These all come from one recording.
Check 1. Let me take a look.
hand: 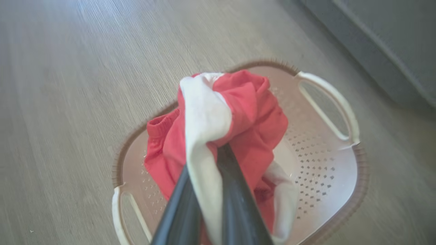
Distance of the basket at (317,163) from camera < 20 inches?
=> yep
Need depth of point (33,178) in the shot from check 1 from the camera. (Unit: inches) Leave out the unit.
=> 14.9
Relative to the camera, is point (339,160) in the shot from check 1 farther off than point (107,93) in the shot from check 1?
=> nope
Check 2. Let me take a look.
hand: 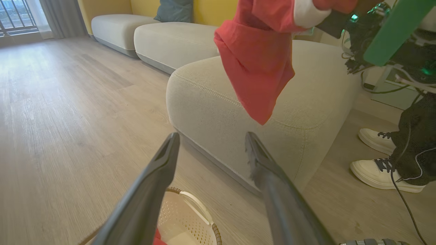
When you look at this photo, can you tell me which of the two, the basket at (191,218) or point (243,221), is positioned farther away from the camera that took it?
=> point (243,221)
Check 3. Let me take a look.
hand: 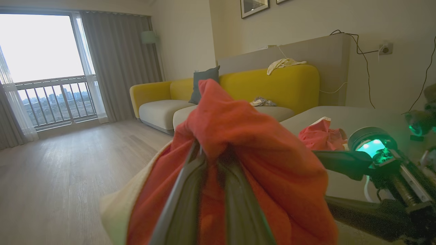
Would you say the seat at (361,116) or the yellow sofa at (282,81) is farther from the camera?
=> yellow sofa
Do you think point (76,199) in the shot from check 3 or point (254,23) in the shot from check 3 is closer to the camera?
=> point (76,199) in the shot from check 3
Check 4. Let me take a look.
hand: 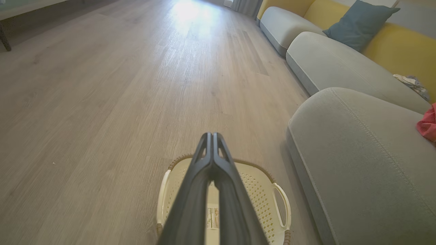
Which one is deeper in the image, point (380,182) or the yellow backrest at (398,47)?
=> yellow backrest at (398,47)
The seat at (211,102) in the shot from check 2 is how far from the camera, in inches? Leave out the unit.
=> 19.1
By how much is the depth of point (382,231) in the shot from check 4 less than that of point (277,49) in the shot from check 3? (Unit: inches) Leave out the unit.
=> 48.9
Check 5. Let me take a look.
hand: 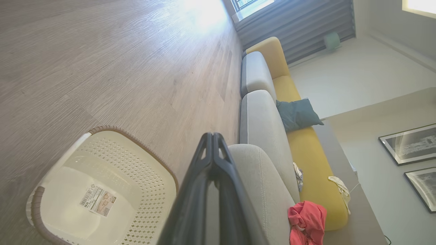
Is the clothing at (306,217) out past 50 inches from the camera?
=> nope
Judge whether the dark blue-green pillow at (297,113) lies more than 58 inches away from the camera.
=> yep
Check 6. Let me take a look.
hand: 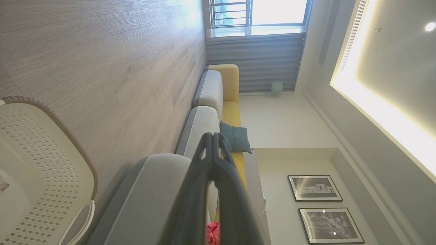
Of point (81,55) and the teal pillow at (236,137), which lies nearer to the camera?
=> point (81,55)
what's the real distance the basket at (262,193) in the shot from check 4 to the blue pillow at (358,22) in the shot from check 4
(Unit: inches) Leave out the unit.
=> 70.6
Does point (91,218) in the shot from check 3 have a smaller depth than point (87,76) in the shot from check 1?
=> nope
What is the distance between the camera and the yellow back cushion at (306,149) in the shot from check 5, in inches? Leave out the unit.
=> 63.1
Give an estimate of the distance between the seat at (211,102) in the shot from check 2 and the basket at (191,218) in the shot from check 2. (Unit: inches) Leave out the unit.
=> 12.4
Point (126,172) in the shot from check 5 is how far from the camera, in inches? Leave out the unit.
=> 18.9
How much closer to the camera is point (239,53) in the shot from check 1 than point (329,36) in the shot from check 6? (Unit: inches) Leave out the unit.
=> 105.8
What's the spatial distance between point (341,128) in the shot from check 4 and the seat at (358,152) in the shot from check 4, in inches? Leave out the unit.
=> 3.6
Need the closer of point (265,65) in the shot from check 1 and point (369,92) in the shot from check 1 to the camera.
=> point (265,65) in the shot from check 1
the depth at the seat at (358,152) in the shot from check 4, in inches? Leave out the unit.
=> 16.5
